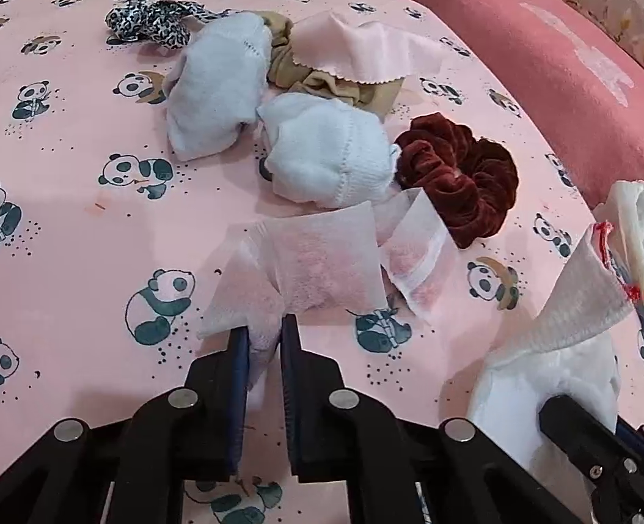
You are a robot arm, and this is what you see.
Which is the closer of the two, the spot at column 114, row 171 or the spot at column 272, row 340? spot at column 272, row 340
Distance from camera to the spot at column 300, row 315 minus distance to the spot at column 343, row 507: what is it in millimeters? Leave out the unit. 30
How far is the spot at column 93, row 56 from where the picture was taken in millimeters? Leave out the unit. 182
